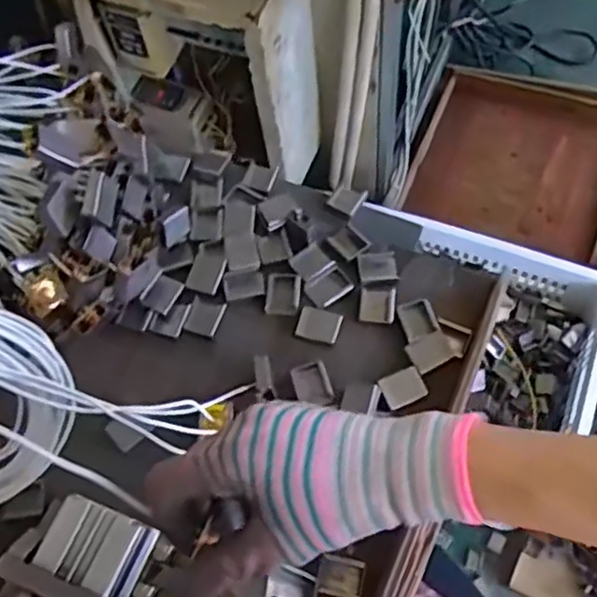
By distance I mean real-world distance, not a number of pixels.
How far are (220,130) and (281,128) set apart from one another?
22.7 cm

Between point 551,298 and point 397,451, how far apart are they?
88.4cm

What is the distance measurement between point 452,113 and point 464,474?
1351mm

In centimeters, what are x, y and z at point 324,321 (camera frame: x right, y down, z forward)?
(2.1, 1.9, 53.9)

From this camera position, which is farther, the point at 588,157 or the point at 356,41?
the point at 588,157

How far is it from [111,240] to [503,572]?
930mm

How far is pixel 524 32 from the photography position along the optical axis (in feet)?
5.493

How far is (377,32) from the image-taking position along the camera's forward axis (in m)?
0.985

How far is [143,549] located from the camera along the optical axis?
406 mm

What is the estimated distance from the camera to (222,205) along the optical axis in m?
0.600

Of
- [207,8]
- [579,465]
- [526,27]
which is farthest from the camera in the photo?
[526,27]

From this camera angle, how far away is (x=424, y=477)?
0.299m

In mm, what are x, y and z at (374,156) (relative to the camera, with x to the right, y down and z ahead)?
(134, -251, 1206)

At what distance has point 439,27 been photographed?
4.964 feet

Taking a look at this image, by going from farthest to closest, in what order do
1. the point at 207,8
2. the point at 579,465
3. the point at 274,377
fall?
the point at 207,8, the point at 274,377, the point at 579,465

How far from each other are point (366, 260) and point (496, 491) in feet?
0.994

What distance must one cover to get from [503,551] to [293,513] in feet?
3.132

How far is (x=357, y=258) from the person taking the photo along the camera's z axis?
1.855 feet

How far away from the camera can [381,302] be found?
55.0 cm

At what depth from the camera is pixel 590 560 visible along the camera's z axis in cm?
107.2

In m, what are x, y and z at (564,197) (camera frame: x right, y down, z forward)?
(0.543, -0.207, 1.376)

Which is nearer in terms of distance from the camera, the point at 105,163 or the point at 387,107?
the point at 105,163

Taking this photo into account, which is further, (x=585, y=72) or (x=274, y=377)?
(x=585, y=72)
